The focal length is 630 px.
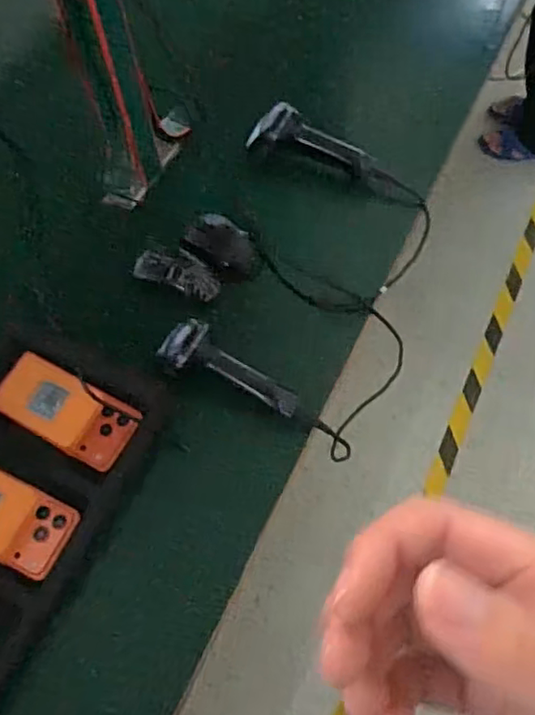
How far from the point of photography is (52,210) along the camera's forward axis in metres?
1.38

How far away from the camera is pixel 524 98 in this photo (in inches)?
69.21

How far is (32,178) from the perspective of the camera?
131.9 centimetres

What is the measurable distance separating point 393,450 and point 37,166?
3.257 ft

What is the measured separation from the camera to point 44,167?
1327mm

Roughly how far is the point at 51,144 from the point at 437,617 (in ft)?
4.45

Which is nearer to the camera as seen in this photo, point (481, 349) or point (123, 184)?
point (123, 184)

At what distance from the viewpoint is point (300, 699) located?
1.27 m

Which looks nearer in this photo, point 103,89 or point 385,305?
point 103,89

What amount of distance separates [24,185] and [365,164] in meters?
0.81

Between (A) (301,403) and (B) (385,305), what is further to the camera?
(B) (385,305)

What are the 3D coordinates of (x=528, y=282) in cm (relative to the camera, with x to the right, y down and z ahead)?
(69.5, -20.1, 166.5)

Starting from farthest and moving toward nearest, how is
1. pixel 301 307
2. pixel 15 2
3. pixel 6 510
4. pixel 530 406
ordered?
pixel 530 406
pixel 15 2
pixel 301 307
pixel 6 510

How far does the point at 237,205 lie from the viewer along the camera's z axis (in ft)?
2.79

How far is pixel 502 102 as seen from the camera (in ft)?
5.85

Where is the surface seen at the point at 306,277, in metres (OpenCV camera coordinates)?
(0.051, -0.104, 0.808)

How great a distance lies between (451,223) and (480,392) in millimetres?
495

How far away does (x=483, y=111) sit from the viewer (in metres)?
1.80

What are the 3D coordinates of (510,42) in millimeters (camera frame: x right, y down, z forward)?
(659, -855, 1676)

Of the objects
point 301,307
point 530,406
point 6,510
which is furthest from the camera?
point 530,406

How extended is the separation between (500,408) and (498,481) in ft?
0.58

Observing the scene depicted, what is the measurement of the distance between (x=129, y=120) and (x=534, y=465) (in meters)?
1.19

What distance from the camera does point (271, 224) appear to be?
834 mm
